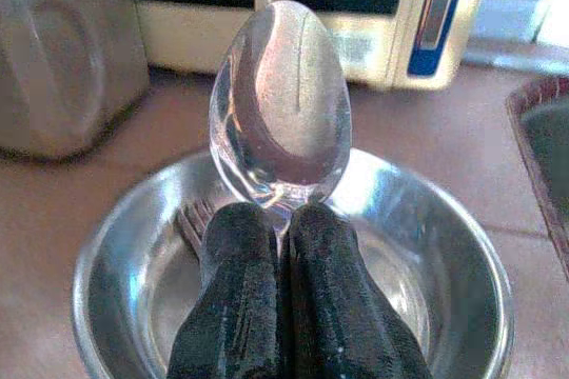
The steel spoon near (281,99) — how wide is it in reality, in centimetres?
Somewhere near 4.4 cm.
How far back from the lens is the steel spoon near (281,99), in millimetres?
125 mm, roughly.
